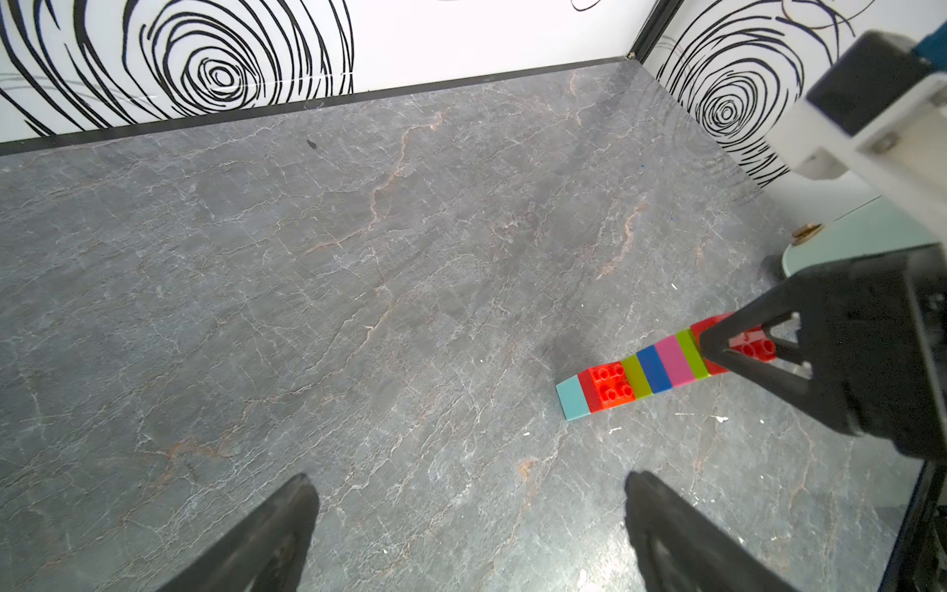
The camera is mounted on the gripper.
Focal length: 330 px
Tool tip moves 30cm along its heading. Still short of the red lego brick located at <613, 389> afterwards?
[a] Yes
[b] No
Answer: b
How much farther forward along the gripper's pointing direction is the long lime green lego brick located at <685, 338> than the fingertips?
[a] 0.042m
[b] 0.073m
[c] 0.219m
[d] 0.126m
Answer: d
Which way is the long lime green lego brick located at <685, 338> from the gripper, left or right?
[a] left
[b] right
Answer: b
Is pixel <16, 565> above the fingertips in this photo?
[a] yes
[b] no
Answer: b
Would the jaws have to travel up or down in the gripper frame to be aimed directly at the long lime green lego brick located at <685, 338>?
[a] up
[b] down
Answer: b
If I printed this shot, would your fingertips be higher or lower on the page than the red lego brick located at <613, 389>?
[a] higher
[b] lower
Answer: b
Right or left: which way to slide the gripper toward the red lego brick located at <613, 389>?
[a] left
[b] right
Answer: b
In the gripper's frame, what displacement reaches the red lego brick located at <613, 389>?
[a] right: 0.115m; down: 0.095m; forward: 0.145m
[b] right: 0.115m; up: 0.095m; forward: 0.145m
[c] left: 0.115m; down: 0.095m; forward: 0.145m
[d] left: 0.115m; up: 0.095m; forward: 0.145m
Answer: a
